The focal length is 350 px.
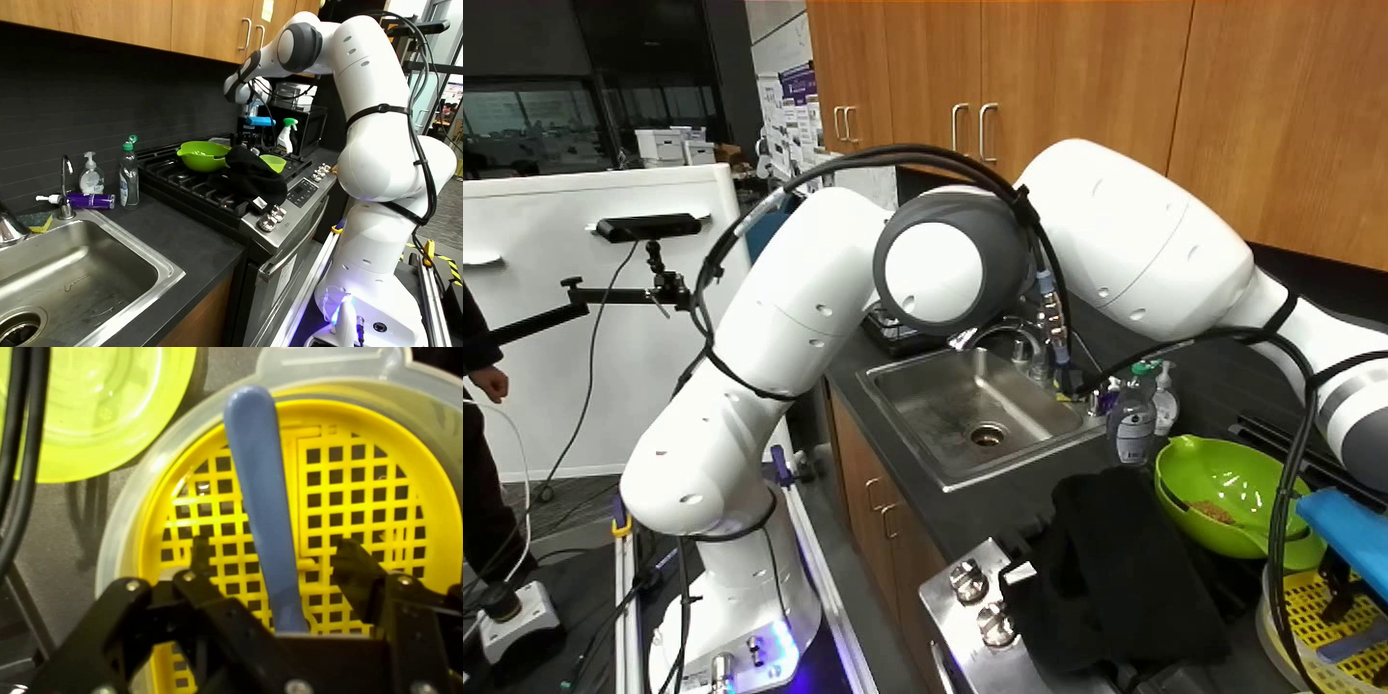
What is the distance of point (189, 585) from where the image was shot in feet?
0.38

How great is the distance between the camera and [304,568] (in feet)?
0.61

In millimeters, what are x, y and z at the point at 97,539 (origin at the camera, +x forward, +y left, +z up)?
(201, 78, -11)

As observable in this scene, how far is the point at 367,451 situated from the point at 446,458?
32 mm

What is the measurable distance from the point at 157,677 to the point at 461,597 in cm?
14.7

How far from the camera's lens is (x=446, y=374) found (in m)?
0.12

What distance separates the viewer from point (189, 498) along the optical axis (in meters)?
0.17

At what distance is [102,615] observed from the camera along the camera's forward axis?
0.10 meters

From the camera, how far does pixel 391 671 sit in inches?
3.08

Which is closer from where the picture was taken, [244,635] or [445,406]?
[244,635]

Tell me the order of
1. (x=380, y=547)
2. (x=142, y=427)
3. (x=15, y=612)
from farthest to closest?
1. (x=15, y=612)
2. (x=380, y=547)
3. (x=142, y=427)

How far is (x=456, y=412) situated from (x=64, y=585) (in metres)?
0.21

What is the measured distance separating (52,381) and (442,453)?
7.37 inches

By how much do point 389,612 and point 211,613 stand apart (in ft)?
0.16

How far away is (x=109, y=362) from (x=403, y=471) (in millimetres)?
155

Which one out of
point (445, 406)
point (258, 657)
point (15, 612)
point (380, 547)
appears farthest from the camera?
point (15, 612)

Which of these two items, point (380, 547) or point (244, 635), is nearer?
point (244, 635)

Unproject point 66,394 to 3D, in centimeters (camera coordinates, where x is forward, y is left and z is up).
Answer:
(17.5, 8.3, 6.4)

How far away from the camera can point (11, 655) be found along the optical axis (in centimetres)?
21.5

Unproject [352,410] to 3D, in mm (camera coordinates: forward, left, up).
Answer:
(151, -51, 46)

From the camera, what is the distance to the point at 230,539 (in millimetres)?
182

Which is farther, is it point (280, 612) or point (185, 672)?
point (185, 672)

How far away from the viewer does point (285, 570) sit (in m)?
0.16
